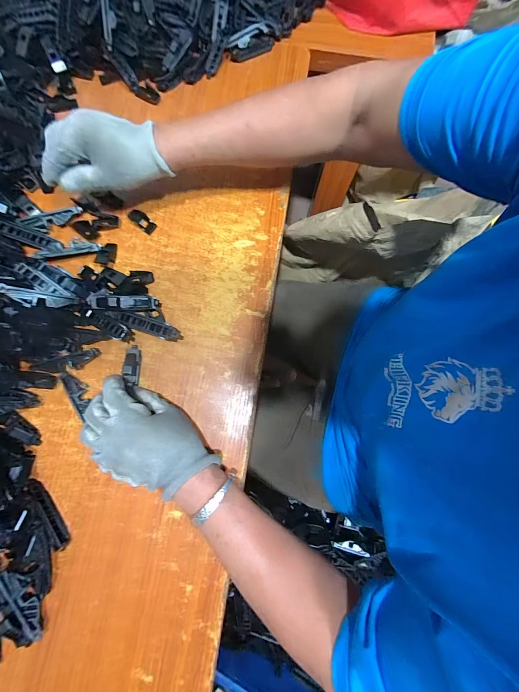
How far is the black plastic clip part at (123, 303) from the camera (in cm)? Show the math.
Edges: (86, 301), (160, 304)
Actual size ≈ 9.2 cm
Size in the image = √((160 - 86)² + (304 - 301)²) = 74 px
Focal length ≈ 280 px
Distance = focal length × actual size / size in the image = 280 × 9.2 / 74 = 34.8 cm
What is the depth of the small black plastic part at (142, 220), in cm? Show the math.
Edges: (130, 210), (154, 231)
Actual size ≈ 4.4 cm
Size in the image = √((154 - 130)² + (231 - 210)²) = 32 px
Distance = focal length × actual size / size in the image = 280 × 4.4 / 32 = 38.5 cm
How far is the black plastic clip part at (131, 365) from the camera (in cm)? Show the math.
Edges: (134, 346), (130, 385)
Actual size ≈ 4.9 cm
Size in the image = √((134 - 130)² + (385 - 346)²) = 39 px
Distance = focal length × actual size / size in the image = 280 × 4.9 / 39 = 35.2 cm
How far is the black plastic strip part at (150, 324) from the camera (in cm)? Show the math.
Edges: (111, 314), (182, 335)
Actual size ≈ 9.4 cm
Size in the image = √((182 - 111)² + (335 - 314)²) = 74 px
Distance = focal length × actual size / size in the image = 280 × 9.4 / 74 = 35.6 cm
